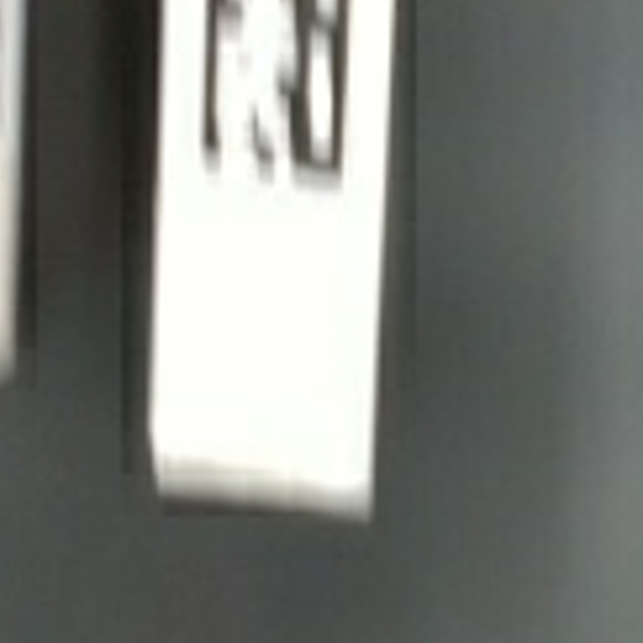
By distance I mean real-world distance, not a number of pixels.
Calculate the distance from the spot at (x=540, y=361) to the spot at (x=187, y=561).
2.6 inches
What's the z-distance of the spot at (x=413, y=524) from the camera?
5.8 inches
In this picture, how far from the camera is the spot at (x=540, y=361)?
5.8 inches
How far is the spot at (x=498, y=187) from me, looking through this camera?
5.7 inches
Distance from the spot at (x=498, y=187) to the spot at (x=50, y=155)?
3.0 inches
